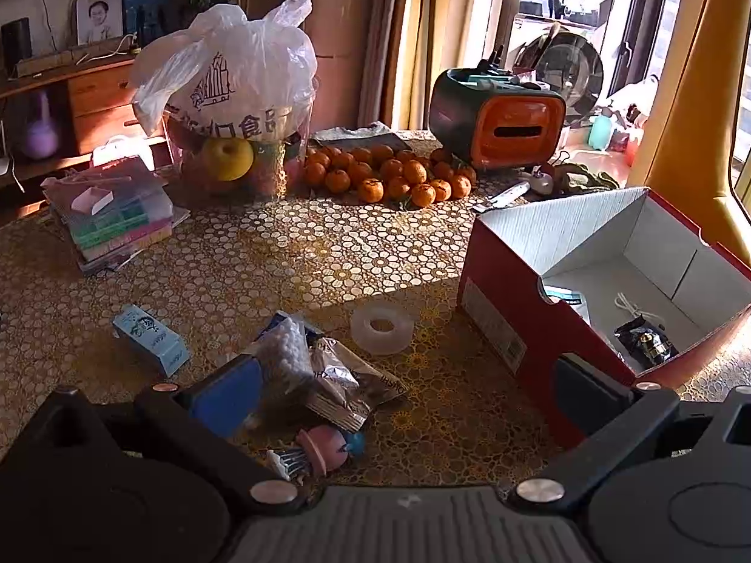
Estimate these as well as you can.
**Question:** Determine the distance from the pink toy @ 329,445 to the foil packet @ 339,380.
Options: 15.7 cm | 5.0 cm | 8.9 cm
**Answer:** 5.0 cm

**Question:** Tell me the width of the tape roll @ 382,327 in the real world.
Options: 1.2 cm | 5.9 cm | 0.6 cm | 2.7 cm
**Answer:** 5.9 cm

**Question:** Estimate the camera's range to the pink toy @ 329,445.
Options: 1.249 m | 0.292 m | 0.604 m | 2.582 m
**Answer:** 0.292 m

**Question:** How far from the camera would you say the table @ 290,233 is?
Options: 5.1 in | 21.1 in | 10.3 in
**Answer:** 21.1 in

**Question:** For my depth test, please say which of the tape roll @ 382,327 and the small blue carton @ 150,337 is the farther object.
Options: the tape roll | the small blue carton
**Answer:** the tape roll

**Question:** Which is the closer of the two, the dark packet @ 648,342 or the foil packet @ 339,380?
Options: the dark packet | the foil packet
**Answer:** the foil packet

